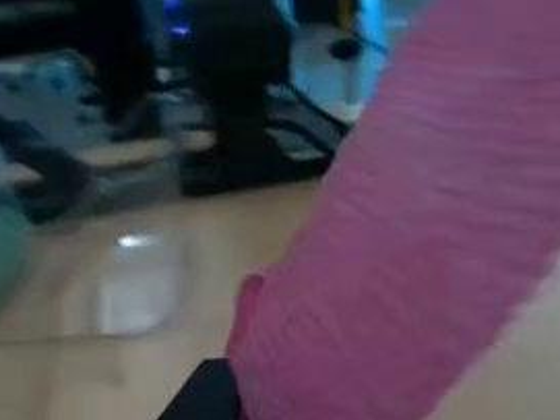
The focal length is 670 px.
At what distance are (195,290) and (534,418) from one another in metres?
0.217

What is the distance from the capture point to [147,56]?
0.930 metres

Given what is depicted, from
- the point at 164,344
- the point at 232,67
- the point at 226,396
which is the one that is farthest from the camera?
the point at 232,67

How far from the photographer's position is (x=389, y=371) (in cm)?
6.9

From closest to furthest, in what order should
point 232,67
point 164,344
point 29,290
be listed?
point 164,344
point 29,290
point 232,67

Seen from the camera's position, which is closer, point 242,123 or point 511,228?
point 511,228

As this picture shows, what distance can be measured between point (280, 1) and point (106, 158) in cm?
22.8

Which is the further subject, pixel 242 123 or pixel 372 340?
pixel 242 123

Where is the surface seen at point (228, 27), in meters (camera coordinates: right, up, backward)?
(-0.042, 0.139, -0.529)

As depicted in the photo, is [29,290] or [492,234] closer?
[492,234]

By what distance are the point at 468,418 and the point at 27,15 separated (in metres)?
0.792

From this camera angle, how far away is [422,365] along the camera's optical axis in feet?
0.218

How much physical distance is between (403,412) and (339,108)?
68.1cm

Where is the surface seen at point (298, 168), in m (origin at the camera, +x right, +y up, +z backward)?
(0.013, 0.034, -0.593)

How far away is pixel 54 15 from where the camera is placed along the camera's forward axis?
2.924 feet

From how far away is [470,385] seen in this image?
1.137ft

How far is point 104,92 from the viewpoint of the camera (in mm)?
950

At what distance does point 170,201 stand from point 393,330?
520mm

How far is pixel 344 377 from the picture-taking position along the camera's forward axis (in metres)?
0.073

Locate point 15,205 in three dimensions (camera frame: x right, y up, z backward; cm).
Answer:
(-20.5, 0.4, -49.8)

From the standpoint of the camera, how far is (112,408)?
0.345m

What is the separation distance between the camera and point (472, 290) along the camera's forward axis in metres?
0.064
